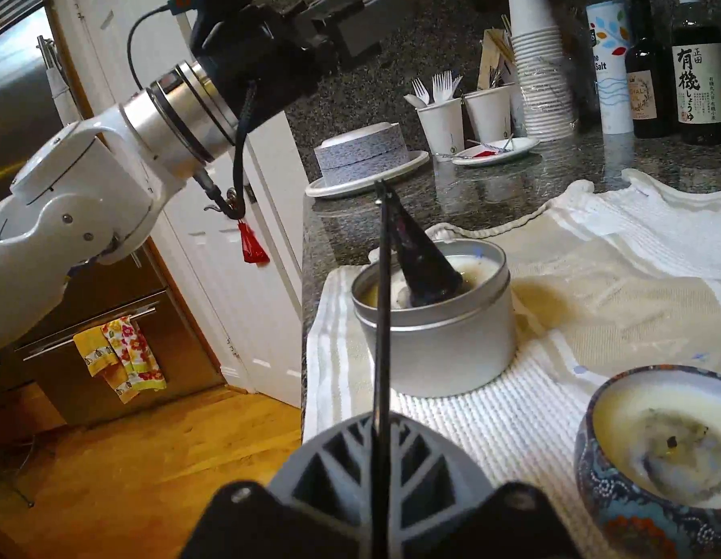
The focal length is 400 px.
Which has more distance from the camera: the towel at 623,305 or the silver tin candle at 433,328? Answer in a sentence.
=> The towel is farther.
what is distance between the patterned bowl candle at 679,466 and the silver tin candle at 433,328
Tell me briefly.
=> roughly 4.0 inches
what depth is the patterned bowl candle at 679,466 at
Tell me briefly.
=> About 3.7 inches.
Say the depth of the black snuffer at 419,260. Tell me briefly.
=> Around 6.8 inches.
what's the real distance the towel at 623,305 to the black snuffer at 419,260
Tell me briefly.
=> approx 4.8 inches
